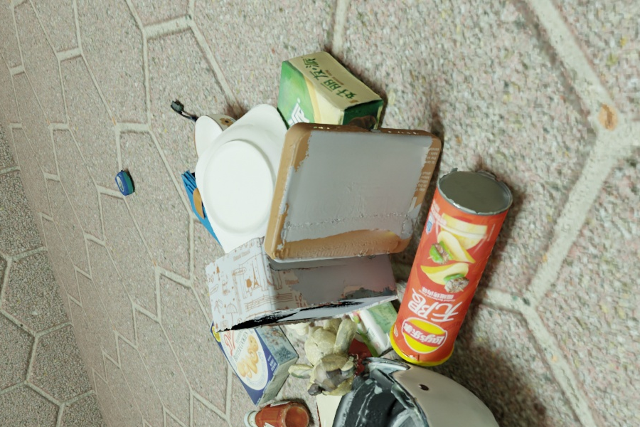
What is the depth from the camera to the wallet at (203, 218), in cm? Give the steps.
Edges: (192, 172), (219, 244)
Actual size across the line of sight ≈ 13.1 cm
Size in pixels = sqrt((219 - 192)^2 + (244 - 172)^2) = 77 px
Focal length ≈ 650 px
Depth = focal length * actual size / size in pixels = 650 * 13.1 / 77 = 110.6 cm
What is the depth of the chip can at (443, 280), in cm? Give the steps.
Edges: (483, 172), (407, 361)
Actual size across the line of sight ≈ 20.6 cm
Size in pixels = sqrt((483 - 407)^2 + (361 - 172)^2) = 204 px
Depth = focal length * actual size / size in pixels = 650 * 20.6 / 204 = 65.6 cm
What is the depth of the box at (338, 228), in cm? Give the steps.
Edges: (214, 328), (439, 141)
Actual size across the line of sight ≈ 30.0 cm
Size in pixels = sqrt((439 - 214)^2 + (328 - 141)^2) = 293 px
Depth = focal length * actual size / size in pixels = 650 * 30.0 / 293 = 66.6 cm
